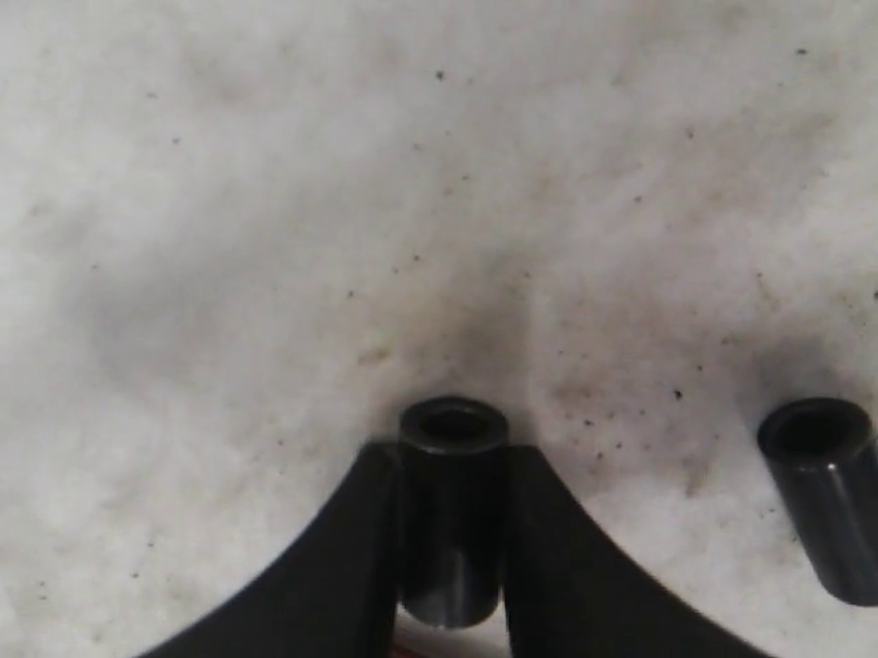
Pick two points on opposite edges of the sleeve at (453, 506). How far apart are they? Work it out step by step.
Real size: about 3.7 cm
Edge pixels: (453, 396), (455, 628)
Size in the image = sqrt((455 - 453)^2 + (628 - 396)^2) = 232 px
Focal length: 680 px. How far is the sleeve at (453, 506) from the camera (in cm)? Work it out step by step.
Depth = focal length * real size / size in the image = 680 * 3.7 / 232 = 10.8 cm
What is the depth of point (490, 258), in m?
0.109
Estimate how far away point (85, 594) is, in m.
0.123
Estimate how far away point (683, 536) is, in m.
0.131
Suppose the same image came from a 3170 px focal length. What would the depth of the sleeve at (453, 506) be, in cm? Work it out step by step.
Depth = focal length * real size / size in the image = 3170 * 3.7 / 232 = 50.6 cm
